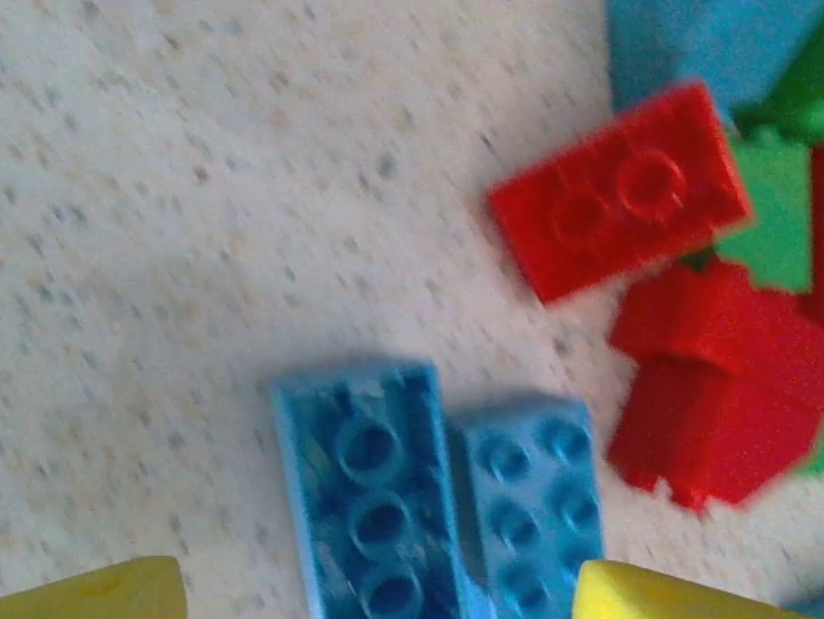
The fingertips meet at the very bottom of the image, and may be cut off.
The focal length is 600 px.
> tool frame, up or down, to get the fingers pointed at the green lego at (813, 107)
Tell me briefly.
You'd move up.
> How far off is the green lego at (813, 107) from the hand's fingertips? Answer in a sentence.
Measured from the fingertips, the green lego at (813, 107) is 15.5 cm away.
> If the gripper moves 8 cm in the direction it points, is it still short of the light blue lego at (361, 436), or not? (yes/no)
No
